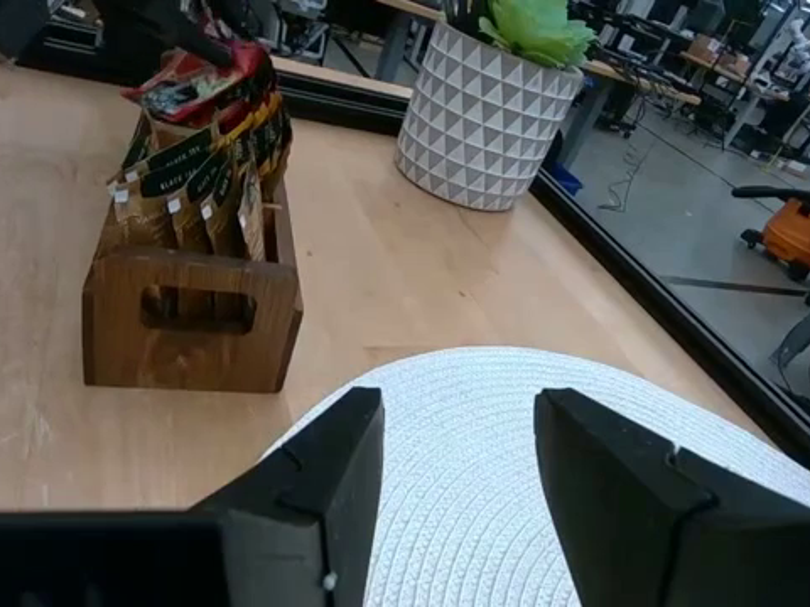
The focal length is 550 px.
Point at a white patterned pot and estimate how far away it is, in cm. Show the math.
Location: (491, 100)
Endpoints: (457, 203), (508, 55)
Apparent span = sqrt((508 - 457)^2 + (203 - 55)^2) = 157 px
Real span ≈ 12.0 cm
Distance = focal length * real span / apparent span = 550 * 12.0 / 157 = 42.0 cm
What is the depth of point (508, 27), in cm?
39.6
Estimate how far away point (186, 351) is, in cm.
21.3
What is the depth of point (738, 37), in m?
4.33
